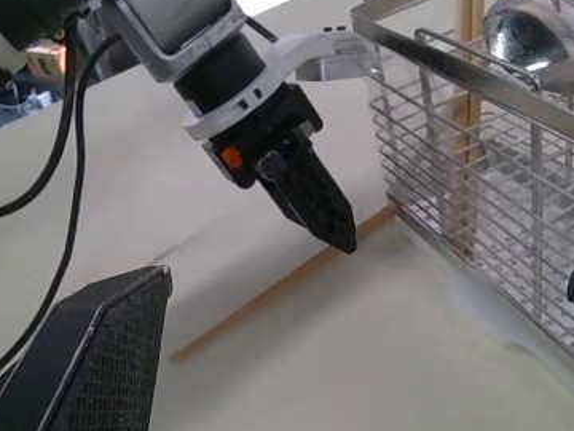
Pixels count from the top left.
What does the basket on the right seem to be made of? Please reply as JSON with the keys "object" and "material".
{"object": "basket", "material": "metal"}

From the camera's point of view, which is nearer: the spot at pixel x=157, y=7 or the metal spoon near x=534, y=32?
the metal spoon near x=534, y=32

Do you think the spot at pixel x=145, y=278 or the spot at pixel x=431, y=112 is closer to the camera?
the spot at pixel x=145, y=278

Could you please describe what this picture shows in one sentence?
A robot arm with a black gripper is positioned over a pale surface where a thin wooden stick lies beside a wire basket holding utensils.

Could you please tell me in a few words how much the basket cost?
Sorry, the photo can't show that.

